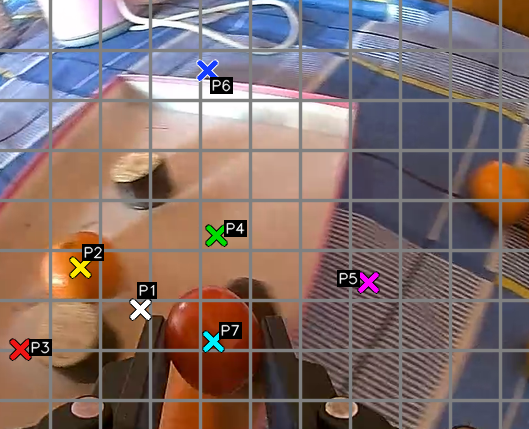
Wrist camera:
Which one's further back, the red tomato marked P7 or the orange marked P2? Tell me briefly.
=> The orange, by depth.
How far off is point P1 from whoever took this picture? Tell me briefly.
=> Maybe 20.3 cm.
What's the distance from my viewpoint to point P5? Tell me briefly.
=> About 21.1 cm from the camera.
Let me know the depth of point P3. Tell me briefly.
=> It's roughly 18.6 cm from the lens.
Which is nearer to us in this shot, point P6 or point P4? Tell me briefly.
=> Point P4, by the look of it.
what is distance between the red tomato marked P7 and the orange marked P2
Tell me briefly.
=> I get 11.1 cm.
